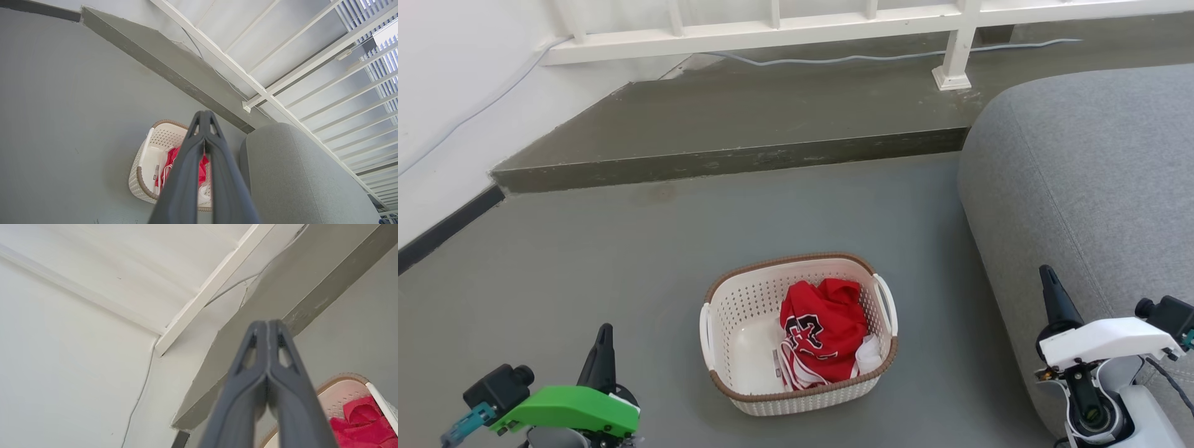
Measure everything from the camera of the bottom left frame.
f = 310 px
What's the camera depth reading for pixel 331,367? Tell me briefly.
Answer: Its depth is about 0.660 m.
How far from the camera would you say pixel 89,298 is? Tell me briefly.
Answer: Roughly 0.971 m.
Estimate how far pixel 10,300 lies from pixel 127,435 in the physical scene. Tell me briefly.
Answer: Looks like 0.528 m.
